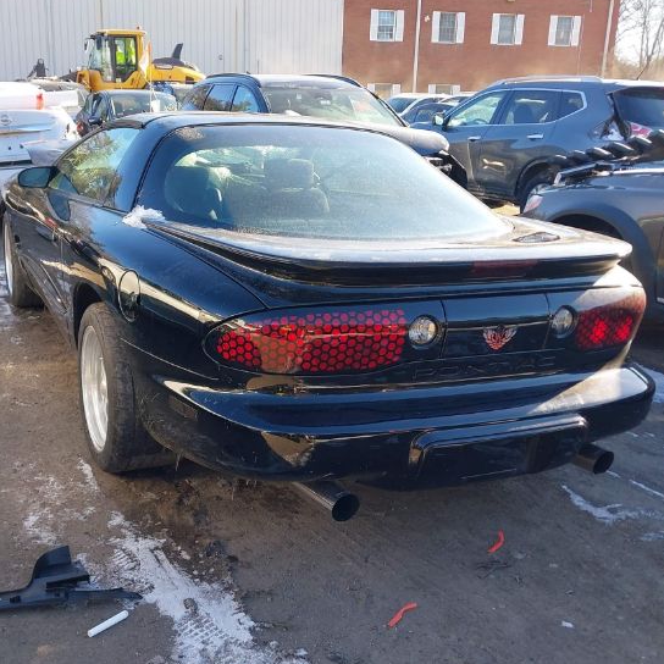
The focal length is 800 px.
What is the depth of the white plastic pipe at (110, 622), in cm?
258.4
